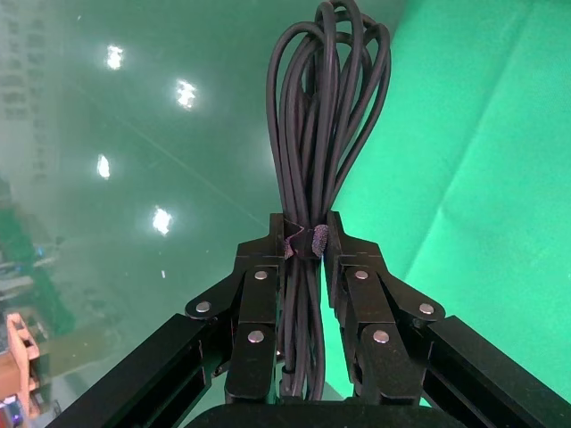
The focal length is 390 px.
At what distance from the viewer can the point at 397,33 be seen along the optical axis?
0.38 m

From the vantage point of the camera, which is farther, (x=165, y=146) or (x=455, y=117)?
(x=165, y=146)

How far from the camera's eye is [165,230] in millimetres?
685

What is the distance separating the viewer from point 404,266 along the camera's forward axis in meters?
0.41

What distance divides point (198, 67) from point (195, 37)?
0.133 feet

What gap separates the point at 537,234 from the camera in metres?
0.33

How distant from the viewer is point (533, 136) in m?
0.33

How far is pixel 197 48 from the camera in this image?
0.56 metres

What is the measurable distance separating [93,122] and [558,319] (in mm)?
823

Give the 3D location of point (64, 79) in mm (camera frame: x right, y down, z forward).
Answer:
(-483, -294, 844)

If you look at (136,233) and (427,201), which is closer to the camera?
(427,201)

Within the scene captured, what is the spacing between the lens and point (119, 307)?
0.85m

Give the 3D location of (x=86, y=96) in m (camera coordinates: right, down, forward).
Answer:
(-0.404, -0.239, 0.787)

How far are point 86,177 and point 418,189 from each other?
2.396ft

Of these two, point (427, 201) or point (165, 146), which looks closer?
point (427, 201)

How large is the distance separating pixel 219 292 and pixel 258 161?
416 millimetres

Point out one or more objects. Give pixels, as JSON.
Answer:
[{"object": "data cable", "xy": [319, 115]}]

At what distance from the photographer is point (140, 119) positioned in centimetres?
67.6
